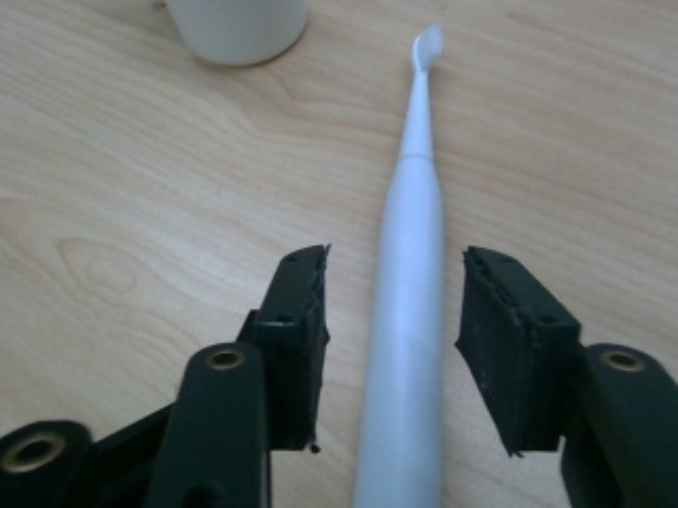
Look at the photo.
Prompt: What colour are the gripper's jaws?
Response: Black

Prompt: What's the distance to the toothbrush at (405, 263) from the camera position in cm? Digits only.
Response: 16.3

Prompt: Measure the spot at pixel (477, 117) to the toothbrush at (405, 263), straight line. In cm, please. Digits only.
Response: 9.5

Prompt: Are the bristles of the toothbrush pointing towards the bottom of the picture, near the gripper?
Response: No, the bristled head is at the far end, towards the top of the picture.

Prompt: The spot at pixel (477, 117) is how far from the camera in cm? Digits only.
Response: 21.5

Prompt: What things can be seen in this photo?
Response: A toothbrush and the bottom part of a cup-like object are on a wooden surface, with two gripper jaws in front.

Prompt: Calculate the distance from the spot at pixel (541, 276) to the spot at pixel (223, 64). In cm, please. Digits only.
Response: 19.5

